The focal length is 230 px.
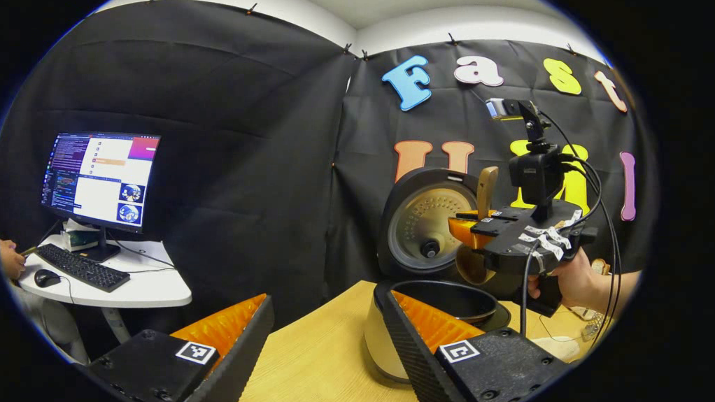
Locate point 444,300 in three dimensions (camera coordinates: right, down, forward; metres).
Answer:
(0.173, 0.213, 0.370)

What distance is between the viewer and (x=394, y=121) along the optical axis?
92.8cm

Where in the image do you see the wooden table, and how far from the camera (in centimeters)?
(313, 370), 24.8 centimeters

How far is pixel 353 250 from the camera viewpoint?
2.976 feet

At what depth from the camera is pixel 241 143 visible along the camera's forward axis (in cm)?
70.8

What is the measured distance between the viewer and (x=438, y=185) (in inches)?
13.97

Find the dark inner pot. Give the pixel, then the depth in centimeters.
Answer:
(446, 298), 36.9 centimeters

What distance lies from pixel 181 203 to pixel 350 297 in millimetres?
646

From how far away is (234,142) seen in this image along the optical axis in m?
0.686

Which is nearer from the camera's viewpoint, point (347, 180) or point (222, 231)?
point (222, 231)

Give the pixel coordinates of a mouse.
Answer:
[45,277]

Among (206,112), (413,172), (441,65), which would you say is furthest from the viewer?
(441,65)

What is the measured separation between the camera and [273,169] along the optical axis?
793 mm

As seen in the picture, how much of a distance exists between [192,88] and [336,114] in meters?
0.655

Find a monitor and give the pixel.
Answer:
(98, 178)

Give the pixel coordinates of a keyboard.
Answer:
(81, 267)

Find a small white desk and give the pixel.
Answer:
(145, 286)

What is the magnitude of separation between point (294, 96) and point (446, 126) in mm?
644

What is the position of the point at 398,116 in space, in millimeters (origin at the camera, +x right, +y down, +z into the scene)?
(190, -425, 922)

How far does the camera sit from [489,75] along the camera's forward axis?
690 mm

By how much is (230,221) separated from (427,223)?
25.30 inches

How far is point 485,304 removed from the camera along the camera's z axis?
30.4 centimetres
